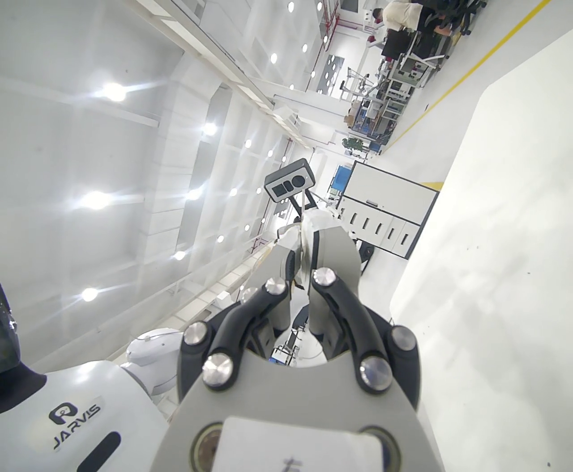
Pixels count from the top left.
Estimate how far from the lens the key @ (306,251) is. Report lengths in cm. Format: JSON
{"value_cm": 11}
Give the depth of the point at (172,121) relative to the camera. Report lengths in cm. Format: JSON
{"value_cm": 315}
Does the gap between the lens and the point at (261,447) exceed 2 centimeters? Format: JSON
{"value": true}
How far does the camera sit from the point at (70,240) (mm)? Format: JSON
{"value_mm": 2532}
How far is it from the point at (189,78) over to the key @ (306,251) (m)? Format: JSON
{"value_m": 4.06}
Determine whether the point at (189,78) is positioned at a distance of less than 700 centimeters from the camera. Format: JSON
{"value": true}
